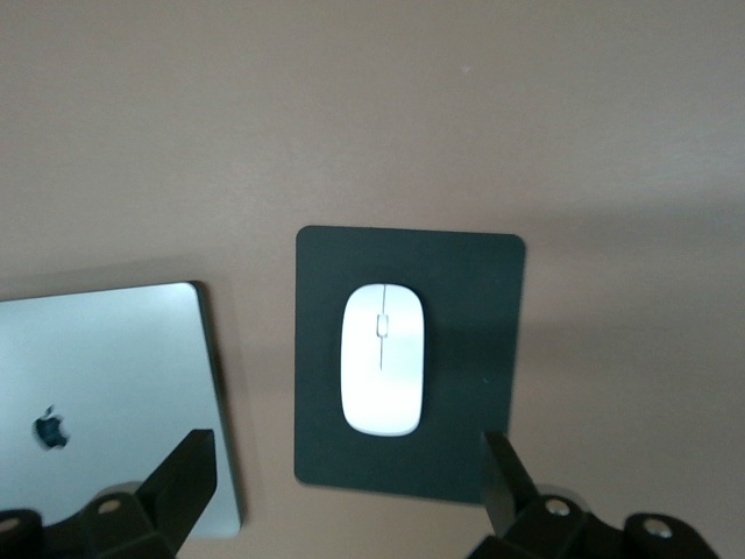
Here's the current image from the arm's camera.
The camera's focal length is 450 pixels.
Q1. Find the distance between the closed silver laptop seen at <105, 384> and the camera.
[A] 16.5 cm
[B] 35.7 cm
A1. [B]

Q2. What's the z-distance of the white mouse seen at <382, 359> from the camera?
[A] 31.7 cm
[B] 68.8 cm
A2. [A]

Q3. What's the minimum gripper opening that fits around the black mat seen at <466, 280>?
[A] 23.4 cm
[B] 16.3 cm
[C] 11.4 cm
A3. [B]

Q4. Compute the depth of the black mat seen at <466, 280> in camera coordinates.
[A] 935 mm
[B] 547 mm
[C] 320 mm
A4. [C]

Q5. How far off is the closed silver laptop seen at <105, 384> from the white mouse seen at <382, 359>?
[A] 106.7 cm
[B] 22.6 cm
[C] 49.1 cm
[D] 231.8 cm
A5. [B]

